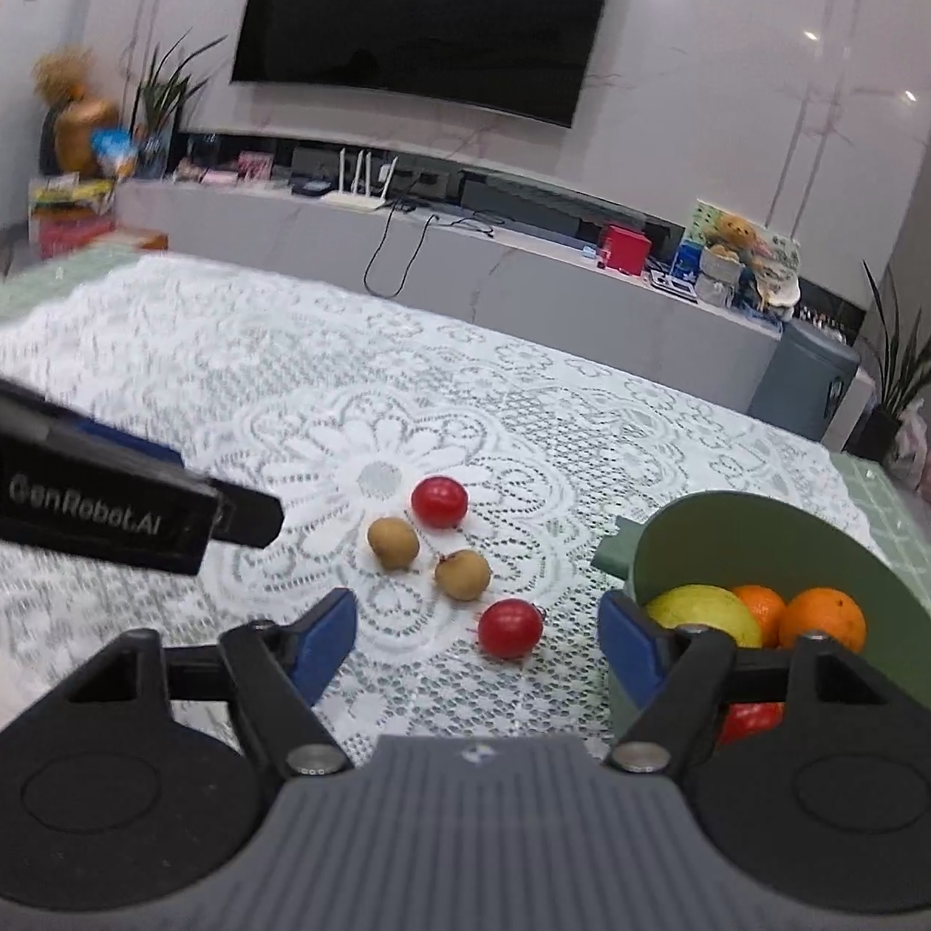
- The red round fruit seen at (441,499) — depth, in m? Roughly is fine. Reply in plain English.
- The camera is separated from the red round fruit seen at (441,499) by 0.31m.
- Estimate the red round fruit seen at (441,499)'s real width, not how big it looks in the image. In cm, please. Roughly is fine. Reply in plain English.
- From the image, the width of the red round fruit seen at (441,499) is estimated at 3cm.
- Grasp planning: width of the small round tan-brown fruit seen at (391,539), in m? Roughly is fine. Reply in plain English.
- From the image, the width of the small round tan-brown fruit seen at (391,539) is estimated at 0.02m.
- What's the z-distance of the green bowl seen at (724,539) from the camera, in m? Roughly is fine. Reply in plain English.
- From the lens, the green bowl seen at (724,539) is about 0.27m away.
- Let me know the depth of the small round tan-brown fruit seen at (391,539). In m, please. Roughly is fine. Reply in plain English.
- The z-distance from the camera to the small round tan-brown fruit seen at (391,539) is 0.28m.
